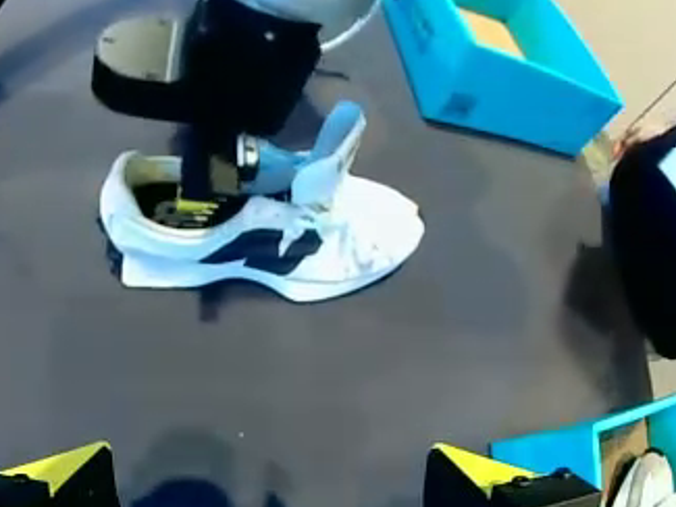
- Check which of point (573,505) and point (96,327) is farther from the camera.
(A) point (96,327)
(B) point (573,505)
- A
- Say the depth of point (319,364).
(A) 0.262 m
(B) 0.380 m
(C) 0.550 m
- B
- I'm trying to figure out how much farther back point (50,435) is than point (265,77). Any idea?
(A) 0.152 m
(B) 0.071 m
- B
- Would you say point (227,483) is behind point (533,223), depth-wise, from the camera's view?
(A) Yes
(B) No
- B
